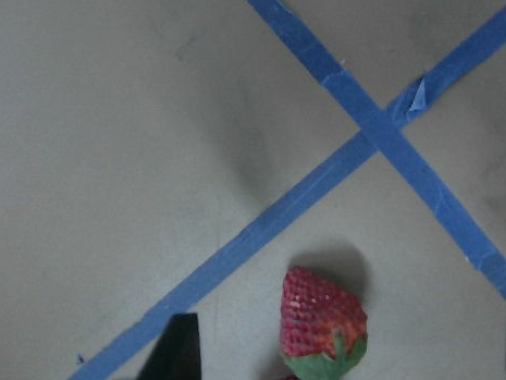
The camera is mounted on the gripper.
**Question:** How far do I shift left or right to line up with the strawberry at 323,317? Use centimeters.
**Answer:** Left 0.8 centimetres.

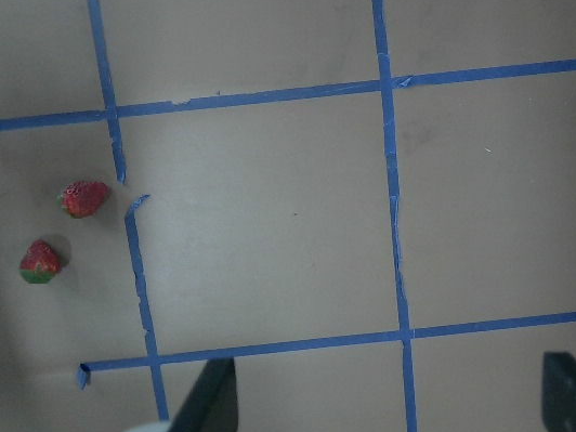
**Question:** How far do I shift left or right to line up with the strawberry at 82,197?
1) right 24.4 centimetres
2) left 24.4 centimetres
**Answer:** 2

